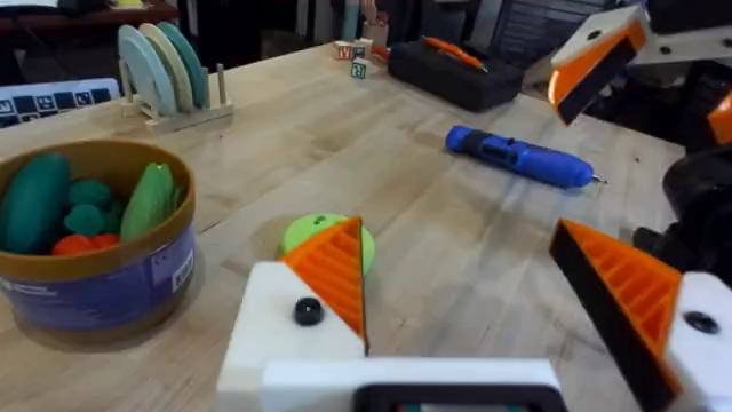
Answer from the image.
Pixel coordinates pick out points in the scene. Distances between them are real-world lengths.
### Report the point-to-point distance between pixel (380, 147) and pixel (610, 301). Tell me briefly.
Straight-line distance, pixel (380, 147) to pixel (610, 301): 499 mm.

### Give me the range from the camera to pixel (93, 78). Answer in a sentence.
From where the picture was taken, pixel (93, 78) is about 1530 mm away.

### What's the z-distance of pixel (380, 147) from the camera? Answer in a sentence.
The estimated depth of pixel (380, 147) from the camera is 610 mm.

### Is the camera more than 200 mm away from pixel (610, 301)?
No.

